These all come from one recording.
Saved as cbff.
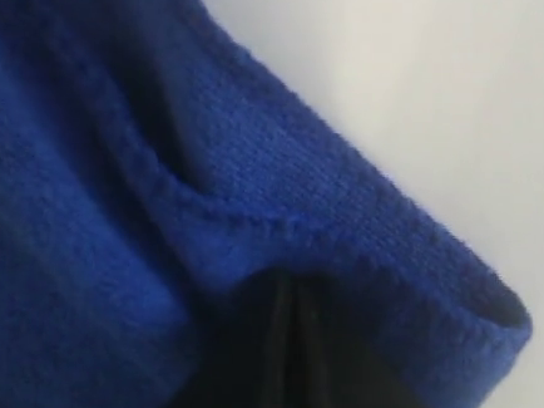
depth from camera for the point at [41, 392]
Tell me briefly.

Looks like 12.4 cm.

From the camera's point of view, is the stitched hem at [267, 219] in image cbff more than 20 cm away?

No

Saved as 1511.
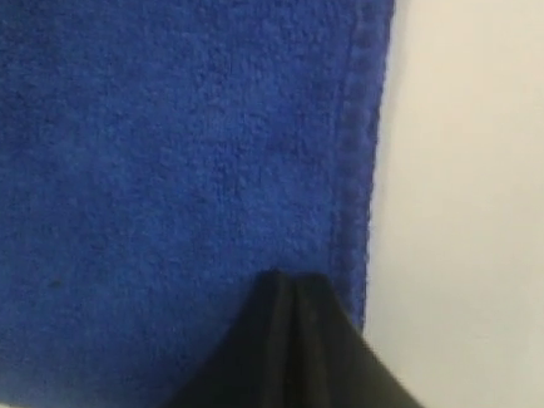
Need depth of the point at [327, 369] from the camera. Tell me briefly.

8.4 cm from the camera.

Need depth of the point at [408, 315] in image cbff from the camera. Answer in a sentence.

That's 11.5 cm.

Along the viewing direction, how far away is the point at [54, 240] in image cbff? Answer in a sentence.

I'd estimate 11.0 cm.

